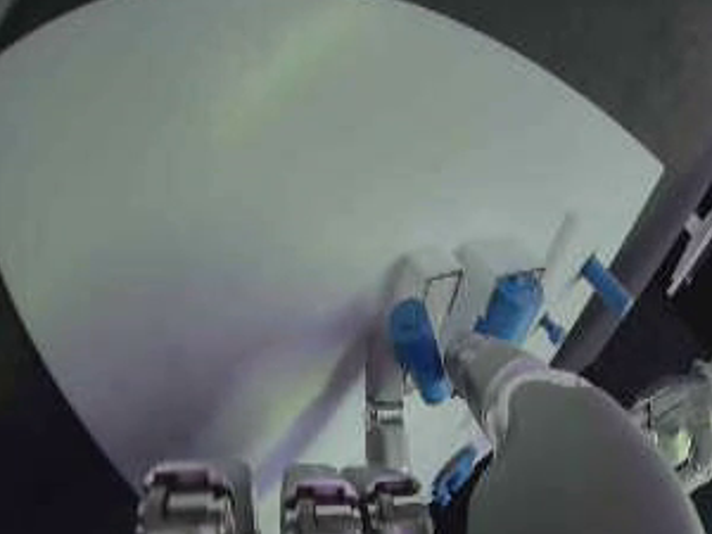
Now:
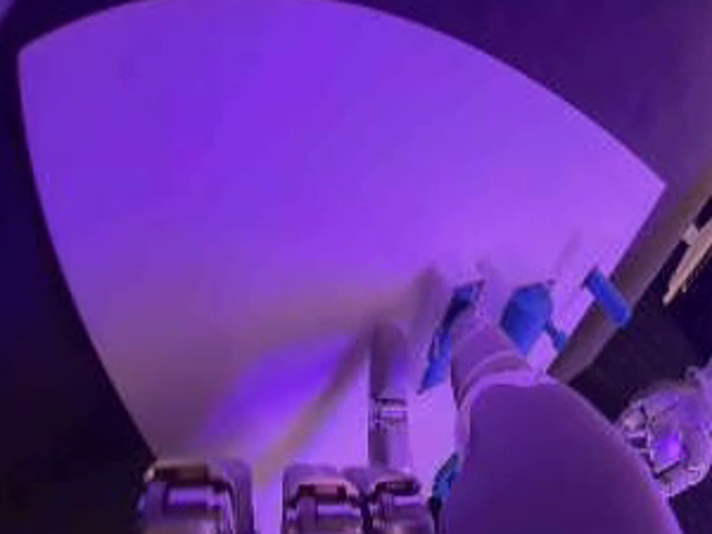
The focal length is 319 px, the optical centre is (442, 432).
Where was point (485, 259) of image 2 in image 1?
[465, 247]
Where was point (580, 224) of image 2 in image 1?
[574, 209]
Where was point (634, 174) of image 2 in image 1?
[633, 157]
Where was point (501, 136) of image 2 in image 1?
[479, 111]
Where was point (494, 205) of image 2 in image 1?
[476, 188]
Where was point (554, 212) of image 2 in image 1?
[545, 196]
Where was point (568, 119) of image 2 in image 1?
[554, 93]
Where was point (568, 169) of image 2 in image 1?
[558, 149]
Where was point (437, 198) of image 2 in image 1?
[409, 182]
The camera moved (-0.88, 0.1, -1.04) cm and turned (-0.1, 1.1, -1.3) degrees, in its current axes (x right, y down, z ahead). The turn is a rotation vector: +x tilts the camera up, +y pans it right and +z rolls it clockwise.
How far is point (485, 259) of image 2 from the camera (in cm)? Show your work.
In image 1: (465, 247)
Lens distortion: too large to triangulate
Estimated depth ≈ 14.0 cm
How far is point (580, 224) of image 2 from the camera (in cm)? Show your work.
In image 1: (574, 209)
Lens distortion: too large to triangulate
Estimated depth ≈ 17.4 cm
